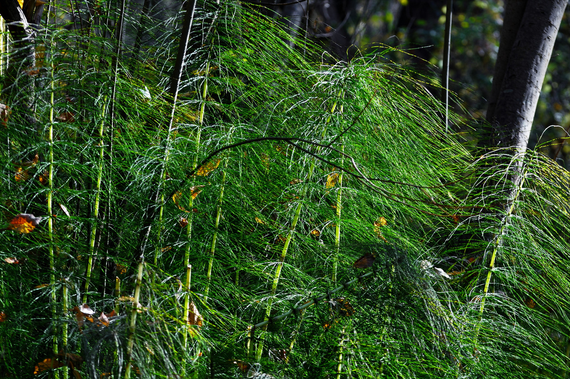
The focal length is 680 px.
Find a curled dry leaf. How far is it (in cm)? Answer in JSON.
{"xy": [24, 223], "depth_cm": 161.3}
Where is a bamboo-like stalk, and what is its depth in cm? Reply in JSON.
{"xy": [49, 218], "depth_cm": 164.5}
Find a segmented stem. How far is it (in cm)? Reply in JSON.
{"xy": [94, 206], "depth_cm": 178.1}
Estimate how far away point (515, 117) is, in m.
2.375
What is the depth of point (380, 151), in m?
1.893
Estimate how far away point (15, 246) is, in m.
1.639
